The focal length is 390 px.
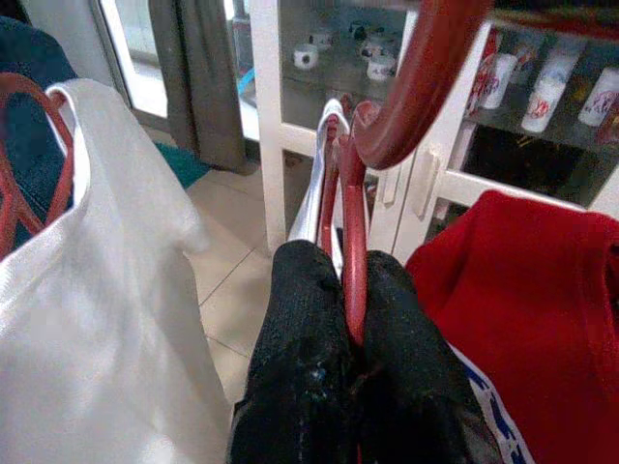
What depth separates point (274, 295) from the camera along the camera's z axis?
0.240ft

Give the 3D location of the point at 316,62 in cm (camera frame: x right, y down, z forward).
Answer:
(1.7, -37.2, 87.6)

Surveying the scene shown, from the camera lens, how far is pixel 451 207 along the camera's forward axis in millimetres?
803

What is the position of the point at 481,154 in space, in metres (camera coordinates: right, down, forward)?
(0.328, -0.139, 0.739)

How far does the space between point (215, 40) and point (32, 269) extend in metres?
1.149

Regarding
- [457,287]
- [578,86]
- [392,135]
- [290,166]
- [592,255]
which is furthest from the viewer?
[290,166]

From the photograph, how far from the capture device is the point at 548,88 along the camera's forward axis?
0.653 m

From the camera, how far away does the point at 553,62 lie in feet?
2.093

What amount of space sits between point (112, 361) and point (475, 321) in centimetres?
22.7

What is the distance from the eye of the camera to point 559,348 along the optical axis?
0.181 metres

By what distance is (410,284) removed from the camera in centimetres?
7.8

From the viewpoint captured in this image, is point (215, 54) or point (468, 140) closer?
point (468, 140)

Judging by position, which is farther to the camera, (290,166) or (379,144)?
(290,166)

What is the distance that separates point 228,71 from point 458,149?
2.686 ft

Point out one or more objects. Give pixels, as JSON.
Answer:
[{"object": "red hanger", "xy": [353, 233]}]

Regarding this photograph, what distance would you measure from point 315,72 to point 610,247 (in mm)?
785

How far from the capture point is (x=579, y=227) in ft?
0.591

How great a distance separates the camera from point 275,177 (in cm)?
96.6
